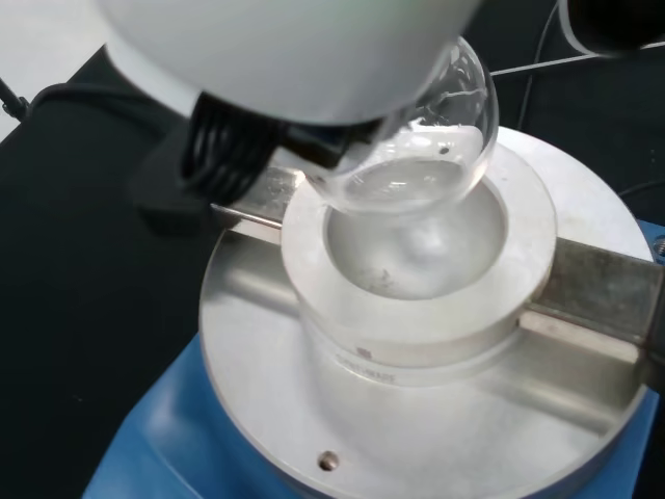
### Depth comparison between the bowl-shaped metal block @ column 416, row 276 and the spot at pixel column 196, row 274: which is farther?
The spot at pixel column 196, row 274, by depth.

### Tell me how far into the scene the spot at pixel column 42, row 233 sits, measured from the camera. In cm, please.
The camera is 37.1cm from the spot at pixel column 42, row 233.

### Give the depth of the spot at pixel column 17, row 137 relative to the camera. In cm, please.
The depth is 42.6cm.

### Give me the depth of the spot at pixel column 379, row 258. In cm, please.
It's 19.3cm away.

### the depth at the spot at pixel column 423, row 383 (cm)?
17.9cm from the camera.

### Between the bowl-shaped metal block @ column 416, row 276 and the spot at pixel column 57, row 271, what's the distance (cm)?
Around 24.1cm.

